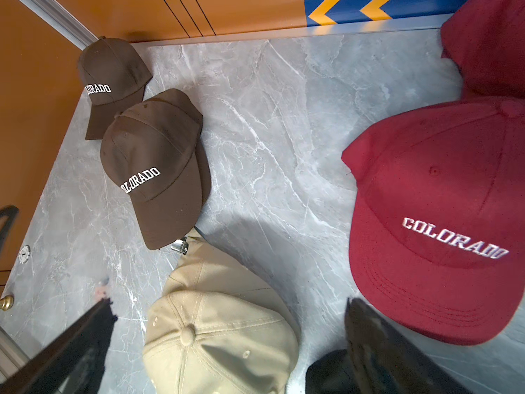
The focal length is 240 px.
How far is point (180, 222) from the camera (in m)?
0.39
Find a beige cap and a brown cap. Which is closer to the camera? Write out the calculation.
Beige cap: at (220, 340), depth ≈ 23.6 cm
Brown cap: at (152, 153), depth ≈ 37.7 cm
Comparison: 23.6 < 37.7
Closer to the camera: beige cap
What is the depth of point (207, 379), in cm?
23.1
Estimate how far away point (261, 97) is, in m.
0.43
